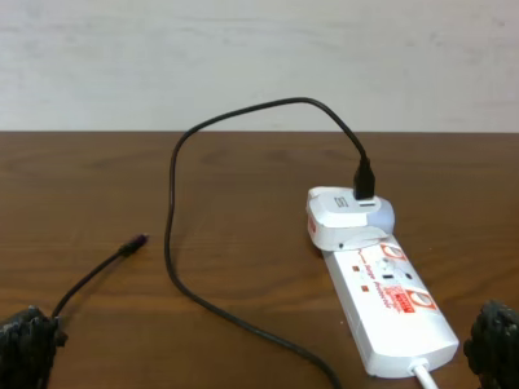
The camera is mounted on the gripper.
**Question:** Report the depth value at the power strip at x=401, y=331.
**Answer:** 27.4 centimeters or so.

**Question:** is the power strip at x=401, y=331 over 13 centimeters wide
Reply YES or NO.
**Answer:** NO

